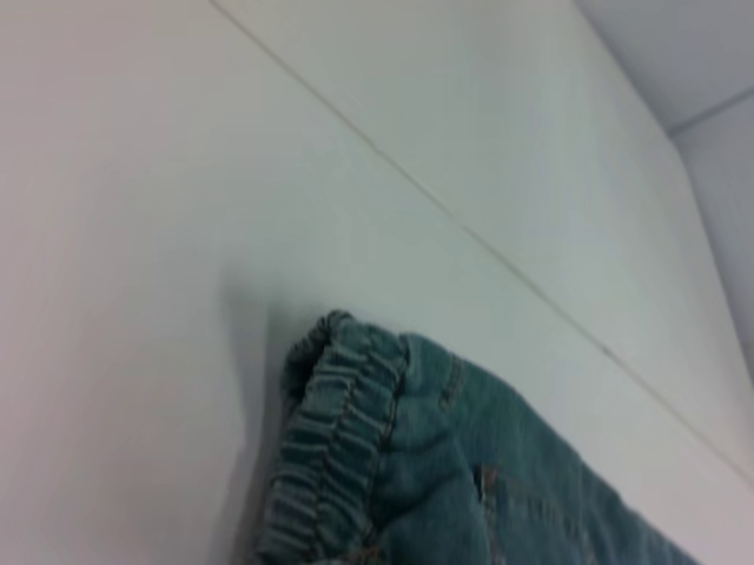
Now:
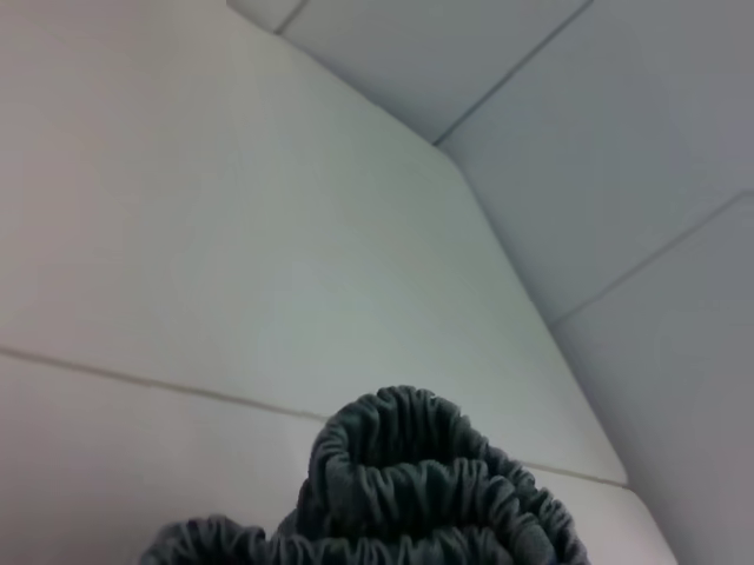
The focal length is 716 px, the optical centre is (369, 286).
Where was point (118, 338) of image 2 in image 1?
[464, 165]
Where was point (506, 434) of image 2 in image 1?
[702, 375]
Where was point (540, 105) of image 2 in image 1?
out of view
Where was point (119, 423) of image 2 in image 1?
[464, 226]
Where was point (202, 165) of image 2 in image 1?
[513, 55]
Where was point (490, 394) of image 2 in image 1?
[694, 338]
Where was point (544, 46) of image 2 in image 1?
out of view
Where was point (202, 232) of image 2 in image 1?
[512, 109]
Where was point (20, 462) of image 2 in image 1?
[414, 223]
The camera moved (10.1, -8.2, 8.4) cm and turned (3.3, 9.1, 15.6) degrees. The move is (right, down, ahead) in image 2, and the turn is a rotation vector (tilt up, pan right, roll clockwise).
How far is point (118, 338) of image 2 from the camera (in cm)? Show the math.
In image 1: (464, 165)
Lens distortion: small
Without the rotation = (464, 165) rotated by (-3.3, -9.1, -15.6) degrees = (321, 202)
Disparity in x = 321 − 118 = 203 px
Pixels from centre = 321 − 369 = -48 px
Depth = (focal length × move right − pixels from centre × move ahead) / disparity = (716 × 10.1 − (-48) × 8.4) / 203 = (7231.6 − (-403.2)) / 203 = 7634.8 / 203 = 37.6 cm
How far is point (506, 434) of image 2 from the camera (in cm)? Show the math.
In image 1: (702, 375)
Lens distortion: small
Without the rotation = (702, 375) rotated by (-3.3, -9.1, -15.6) degrees = (591, 337)
Disparity in y = 337 − 434 = -97 px
Pixels from centre = 337 − 286 = 51 px
Depth = (focal length × move down − pixels from centre × move ahead) / disparity = (716 × (-8.2) − 51 × 8.4) / (-97) = (-5871.2 − 428.4) / (-97) = -6299.6 / (-97) = 64.9 cm
